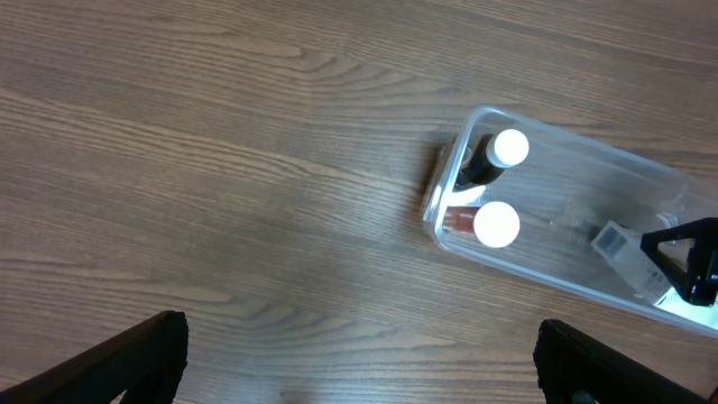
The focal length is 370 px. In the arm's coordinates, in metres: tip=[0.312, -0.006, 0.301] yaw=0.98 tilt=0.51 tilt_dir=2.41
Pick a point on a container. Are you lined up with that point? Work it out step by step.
Container: pixel (581, 185)
Where the gripper would land: (337, 247)
Gap right in the picture ≈ 0.284 m
Gap up in the picture ≈ 0.074 m
Picture right, in the arm's axes = (cos(yaw), sin(yaw)) = (cos(0.98), sin(0.98)) = (0.557, 0.830)
Picture up, in the arm's axes = (-sin(yaw), cos(yaw)) = (-0.830, 0.557)
Move = gap right · picture right + gap up · picture up = 0.284 · (0.557, 0.830) + 0.074 · (-0.830, 0.557) = (0.097, 0.277) m
Target = tip + move = (0.312, -0.006) + (0.097, 0.277) = (0.409, 0.271) m
Distance to move = √(0.097² + 0.277²) = 0.293 m
Lined up (within 0.02 m)? 0.293 ≥ 0.02, so no
